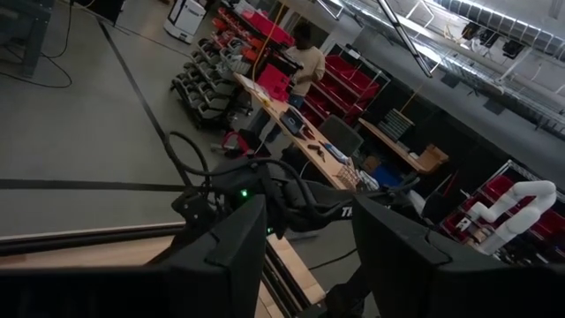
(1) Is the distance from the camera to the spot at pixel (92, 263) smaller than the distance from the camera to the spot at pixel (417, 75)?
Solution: yes
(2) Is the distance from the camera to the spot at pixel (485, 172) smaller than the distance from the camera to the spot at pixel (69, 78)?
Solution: no
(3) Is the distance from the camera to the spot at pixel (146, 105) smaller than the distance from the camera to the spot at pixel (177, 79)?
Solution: yes
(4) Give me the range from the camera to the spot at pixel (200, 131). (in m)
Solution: 3.22 meters
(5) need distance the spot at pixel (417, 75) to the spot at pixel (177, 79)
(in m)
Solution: 3.87 meters
